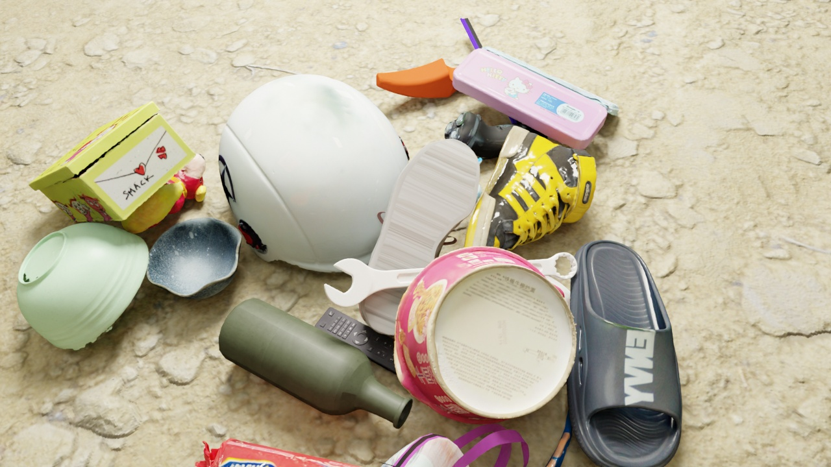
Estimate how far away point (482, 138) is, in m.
0.776
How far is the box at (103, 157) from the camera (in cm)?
72.1
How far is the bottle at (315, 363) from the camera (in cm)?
60.4
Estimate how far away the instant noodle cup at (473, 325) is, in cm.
56.2
